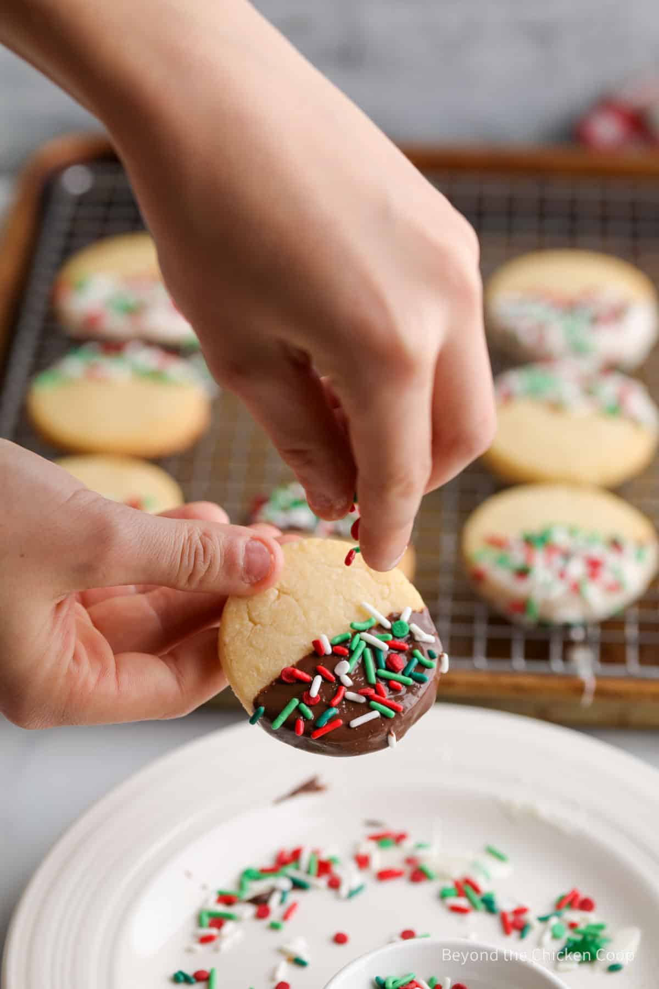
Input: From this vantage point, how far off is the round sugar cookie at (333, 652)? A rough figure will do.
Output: 45 centimeters
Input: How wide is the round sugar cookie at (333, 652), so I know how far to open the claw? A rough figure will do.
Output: 6 centimeters
